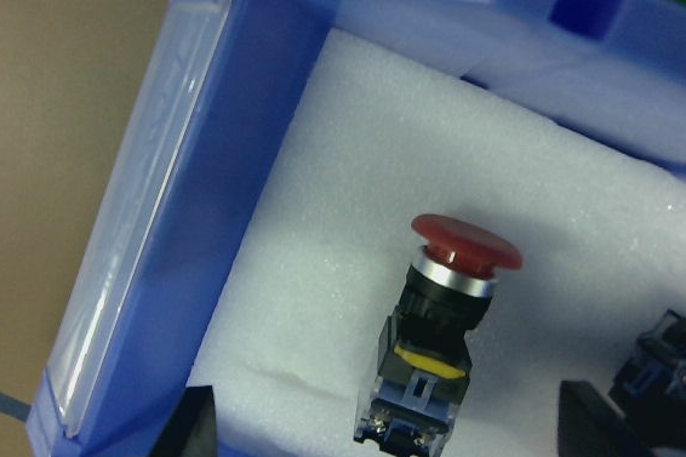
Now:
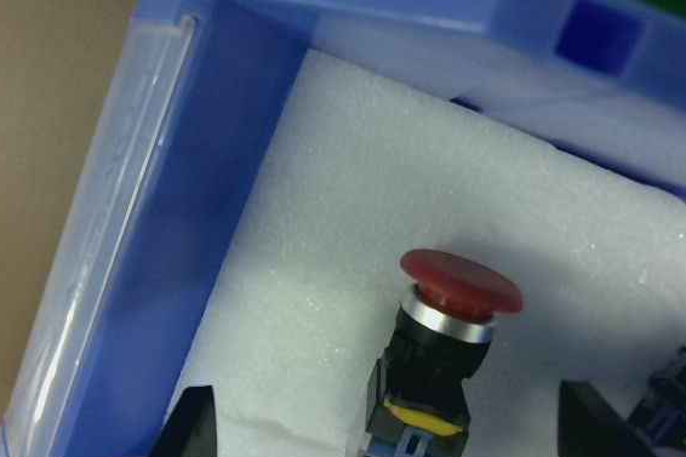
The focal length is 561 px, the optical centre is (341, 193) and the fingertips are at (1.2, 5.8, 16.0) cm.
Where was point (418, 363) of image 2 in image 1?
[426, 315]
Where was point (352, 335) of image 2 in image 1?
[365, 294]
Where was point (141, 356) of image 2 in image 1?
[174, 309]
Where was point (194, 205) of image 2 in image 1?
[226, 171]
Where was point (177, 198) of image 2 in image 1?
[211, 163]
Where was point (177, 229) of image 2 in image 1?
[210, 194]
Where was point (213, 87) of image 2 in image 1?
[246, 61]
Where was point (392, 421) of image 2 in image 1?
[401, 364]
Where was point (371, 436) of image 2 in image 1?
[382, 379]
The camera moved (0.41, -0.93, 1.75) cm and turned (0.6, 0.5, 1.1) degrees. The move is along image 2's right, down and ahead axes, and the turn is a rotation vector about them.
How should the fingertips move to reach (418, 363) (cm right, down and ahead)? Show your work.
In image 1: (426, 315)
Lens distortion: small
Without the rotation = (426, 315) rotated by (-0.6, -0.5, -1.1) degrees = (424, 319)
Parallax in y = 319 − 363 = -44 px
Pixels from centre = 319 − 193 = 126 px
Depth = (focal length × move down − pixels from centre × move ahead) ÷ parallax = (561 × (-0.93) − 126 × 1.75) ÷ (-44) = (-521.73 − 220.5) ÷ (-44) = -742.23 ÷ (-44) = 16.9 cm
Right of the camera = (x − centre x) × depth ÷ focal length = (418 − 341) × 16.9 ÷ 561 = 2.3 cm
Down from the camera = (y − centre y) × depth ÷ focal length = (363 − 193) × 16.9 ÷ 561 = 5.1 cm
Offset = (right, down, depth) − fingertips = (2.3, 5.1, 16.9) − (1.2, 5.8, 16.0) = (1.1, -0.7, 0.9) cm
Between the fingers? maybe
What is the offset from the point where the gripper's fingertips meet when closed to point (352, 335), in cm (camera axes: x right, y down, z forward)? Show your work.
In image 1: (365, 294)
Lens distortion: small
Without the rotation = (365, 294) rotated by (-0.6, -0.5, -1.1) degrees = (362, 300)
Parallax in y = 300 − 335 = -35 px
Pixels from centre = 300 − 193 = 107 px
Depth = (focal length × move down − pixels from centre × move ahead) ÷ parallax = (561 × (-0.93) − 107 × 1.75) ÷ (-35) = (-521.73 − 187.25) ÷ (-35) = -708.98 ÷ (-35) = 20.3 cm
Right of the camera = (x − centre x) × depth ÷ focal length = (352 − 341) × 20.3 ÷ 561 = 0.4 cm
Down from the camera = (y − centre y) × depth ÷ focal length = (335 − 193) × 20.3 ÷ 561 = 5.1 cm
Offset = (right, down, depth) − fingertips = (0.4, 5.1, 20.3) − (1.2, 5.8, 16.0) = (-0.8, -0.7, 4.3) cm
Between the fingers? no
